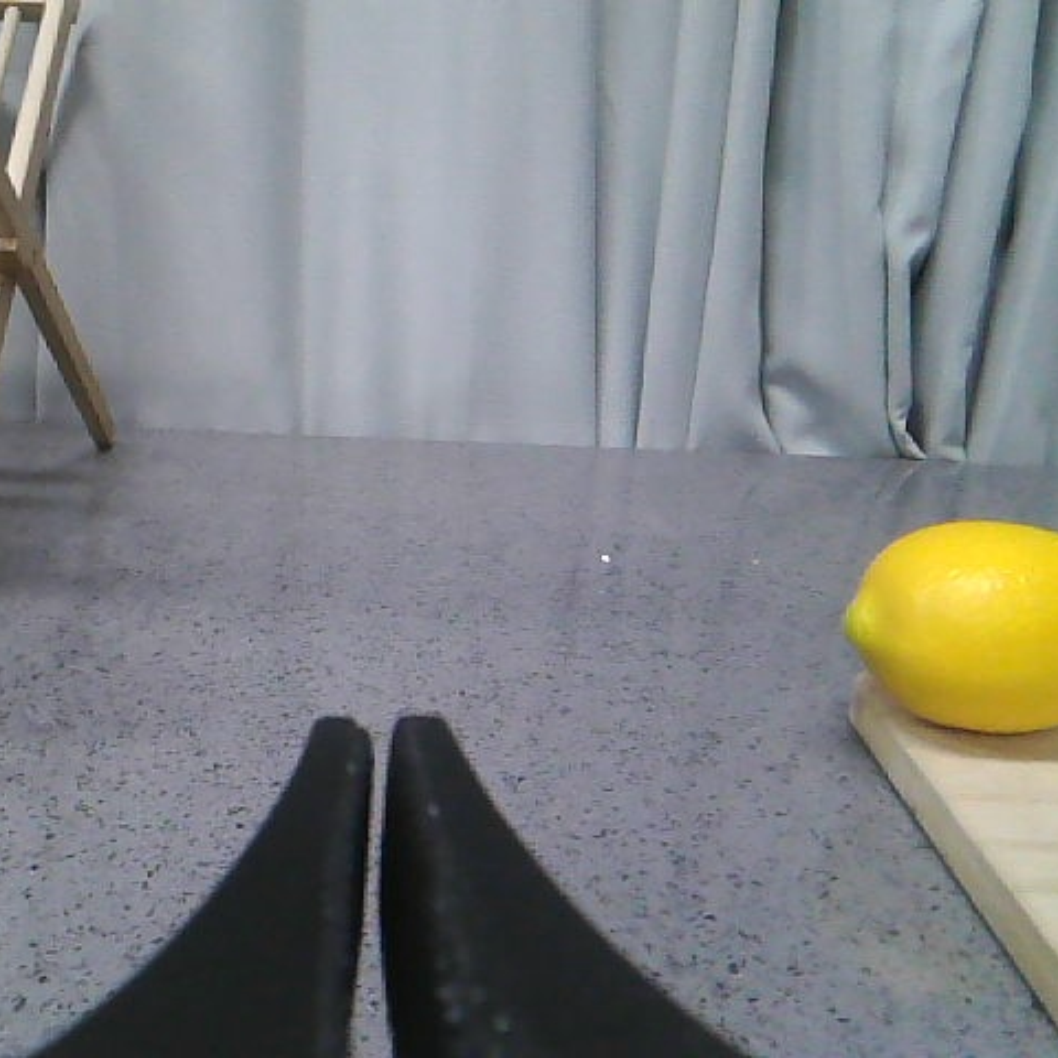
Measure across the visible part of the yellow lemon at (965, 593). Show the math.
Physical size ~ 6.1 cm
Opposite edges: (965, 521), (965, 728)
Size in the image = 728 - 521 = 207 px
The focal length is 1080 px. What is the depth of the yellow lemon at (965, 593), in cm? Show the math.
Distance from the camera = focal length * physical size / size in the image = 1080 * 6.1 / 207 = 31.8 cm
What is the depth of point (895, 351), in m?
0.66
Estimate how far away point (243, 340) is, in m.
0.70
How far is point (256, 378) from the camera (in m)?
0.71
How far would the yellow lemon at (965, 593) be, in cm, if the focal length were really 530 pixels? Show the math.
Distance from the camera = focal length * physical size / size in the image = 530 * 6.1 / 207 = 15.6 cm
